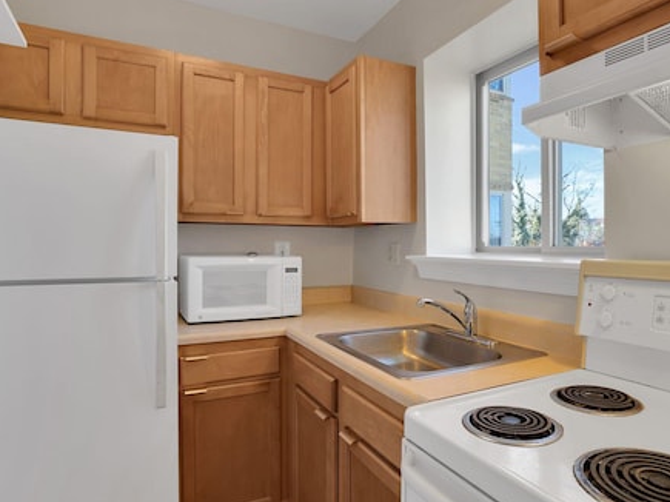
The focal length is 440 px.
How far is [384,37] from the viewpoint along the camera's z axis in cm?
248

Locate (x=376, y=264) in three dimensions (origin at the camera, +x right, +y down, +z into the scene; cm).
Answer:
(25, 8, 255)

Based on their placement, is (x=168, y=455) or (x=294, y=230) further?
(x=294, y=230)

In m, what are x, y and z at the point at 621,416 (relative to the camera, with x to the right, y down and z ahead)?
(0.60, 0.35, 0.85)

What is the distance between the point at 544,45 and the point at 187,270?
66.7 inches

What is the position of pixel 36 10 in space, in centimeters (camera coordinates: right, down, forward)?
(-142, -116, 227)

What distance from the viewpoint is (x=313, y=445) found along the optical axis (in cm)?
167

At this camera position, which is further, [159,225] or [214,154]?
[214,154]

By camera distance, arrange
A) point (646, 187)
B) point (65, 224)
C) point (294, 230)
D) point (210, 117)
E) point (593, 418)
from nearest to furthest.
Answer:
point (593, 418) → point (646, 187) → point (65, 224) → point (210, 117) → point (294, 230)

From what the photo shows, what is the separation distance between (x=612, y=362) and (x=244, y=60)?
2.44m

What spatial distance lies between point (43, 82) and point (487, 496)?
7.54ft

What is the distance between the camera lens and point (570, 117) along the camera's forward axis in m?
1.00

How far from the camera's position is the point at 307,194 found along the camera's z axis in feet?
8.04

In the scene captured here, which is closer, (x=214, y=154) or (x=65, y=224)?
(x=65, y=224)

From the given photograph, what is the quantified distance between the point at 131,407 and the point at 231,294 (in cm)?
68

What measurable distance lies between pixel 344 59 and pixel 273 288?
1616mm

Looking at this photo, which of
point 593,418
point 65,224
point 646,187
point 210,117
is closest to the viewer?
point 593,418

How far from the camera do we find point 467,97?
7.09 feet

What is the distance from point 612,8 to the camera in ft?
2.80

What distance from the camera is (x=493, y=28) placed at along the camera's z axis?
5.77 ft

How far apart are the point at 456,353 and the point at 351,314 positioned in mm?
740

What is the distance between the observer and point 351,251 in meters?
2.84

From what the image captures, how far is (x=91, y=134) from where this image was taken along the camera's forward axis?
1.51 meters
